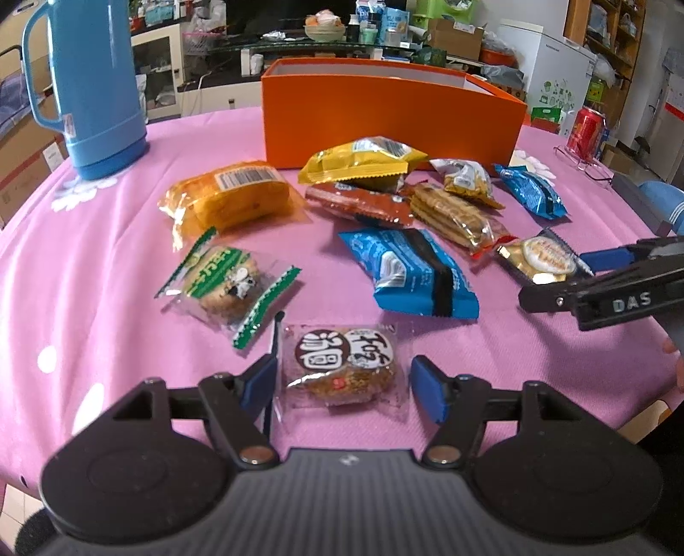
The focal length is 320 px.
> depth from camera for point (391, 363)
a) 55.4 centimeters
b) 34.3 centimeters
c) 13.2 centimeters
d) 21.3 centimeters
c
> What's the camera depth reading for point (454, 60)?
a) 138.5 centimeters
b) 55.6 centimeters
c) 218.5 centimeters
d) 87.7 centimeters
a
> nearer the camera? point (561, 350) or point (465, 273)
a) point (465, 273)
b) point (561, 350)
b
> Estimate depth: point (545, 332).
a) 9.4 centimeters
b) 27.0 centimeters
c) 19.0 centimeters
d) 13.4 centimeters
c
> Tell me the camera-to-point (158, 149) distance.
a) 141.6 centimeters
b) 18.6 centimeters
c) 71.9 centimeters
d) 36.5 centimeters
d
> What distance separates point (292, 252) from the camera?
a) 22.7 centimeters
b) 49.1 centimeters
a
